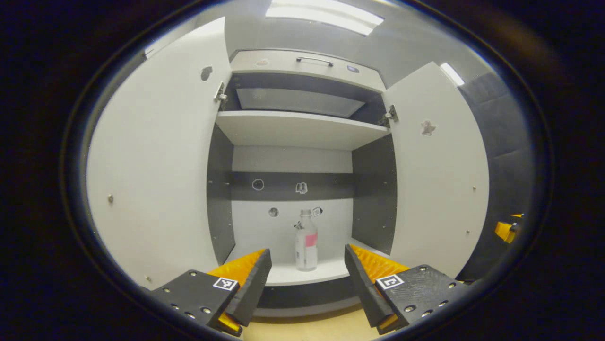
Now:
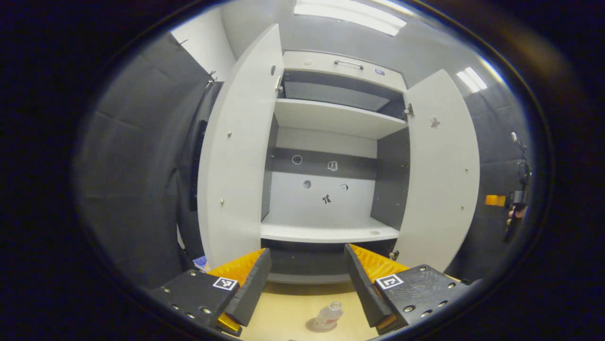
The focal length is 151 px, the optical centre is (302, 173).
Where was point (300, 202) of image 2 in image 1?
[268, 234]
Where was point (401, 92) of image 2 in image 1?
[379, 92]
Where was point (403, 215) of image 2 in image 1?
[393, 235]
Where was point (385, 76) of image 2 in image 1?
[359, 74]
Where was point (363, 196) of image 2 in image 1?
[341, 218]
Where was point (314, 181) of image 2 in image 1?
[281, 208]
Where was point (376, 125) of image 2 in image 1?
[350, 134]
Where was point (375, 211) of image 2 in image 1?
[357, 234]
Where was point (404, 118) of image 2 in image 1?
[385, 124]
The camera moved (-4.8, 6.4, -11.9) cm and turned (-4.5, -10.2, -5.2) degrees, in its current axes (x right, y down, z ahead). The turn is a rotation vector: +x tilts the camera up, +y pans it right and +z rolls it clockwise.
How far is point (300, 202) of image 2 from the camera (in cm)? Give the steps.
Same point in image 1: (268, 234)
Lens distortion: too large to triangulate
Estimated depth ≈ 72.2 cm
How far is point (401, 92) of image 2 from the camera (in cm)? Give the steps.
Same point in image 1: (379, 92)
Lens distortion: too large to triangulate
Estimated depth ≈ 46.8 cm
